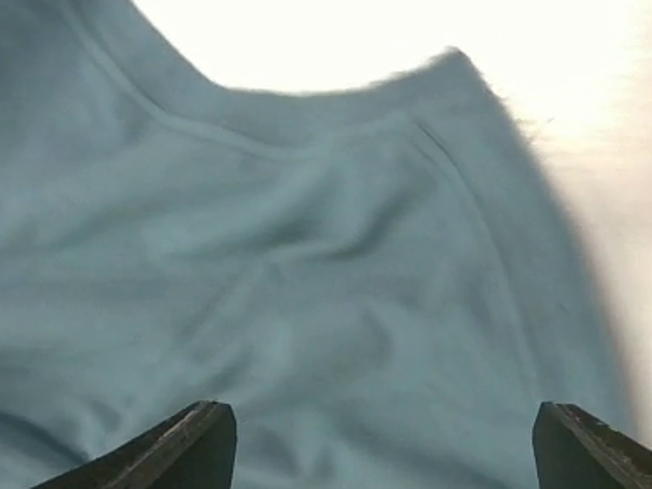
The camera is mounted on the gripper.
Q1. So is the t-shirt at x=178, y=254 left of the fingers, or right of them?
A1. left

